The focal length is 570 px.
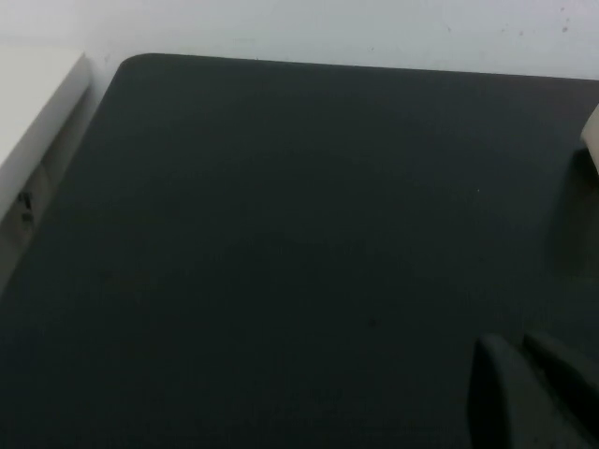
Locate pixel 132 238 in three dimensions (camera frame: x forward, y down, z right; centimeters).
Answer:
(33.4, 0.1, -9.6)

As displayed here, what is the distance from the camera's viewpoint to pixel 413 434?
258 mm

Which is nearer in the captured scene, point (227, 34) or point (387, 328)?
point (387, 328)

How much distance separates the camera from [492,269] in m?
0.345

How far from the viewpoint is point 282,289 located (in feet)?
1.035

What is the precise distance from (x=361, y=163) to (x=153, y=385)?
0.754 feet

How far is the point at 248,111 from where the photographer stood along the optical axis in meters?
0.461

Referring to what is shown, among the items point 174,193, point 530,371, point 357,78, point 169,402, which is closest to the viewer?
point 530,371

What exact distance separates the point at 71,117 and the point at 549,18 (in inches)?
18.43

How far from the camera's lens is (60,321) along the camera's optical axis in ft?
0.928

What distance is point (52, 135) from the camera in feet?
1.549

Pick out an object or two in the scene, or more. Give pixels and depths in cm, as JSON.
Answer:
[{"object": "white ledge", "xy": [37, 123], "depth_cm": 44.8}]

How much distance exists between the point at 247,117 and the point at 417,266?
0.195 m

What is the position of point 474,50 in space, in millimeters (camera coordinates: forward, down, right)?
(566, -184, 176)

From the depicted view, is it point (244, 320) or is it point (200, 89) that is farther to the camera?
point (200, 89)

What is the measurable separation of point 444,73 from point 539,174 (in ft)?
0.568

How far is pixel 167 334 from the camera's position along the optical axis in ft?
0.934

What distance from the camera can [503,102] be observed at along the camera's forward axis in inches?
20.43
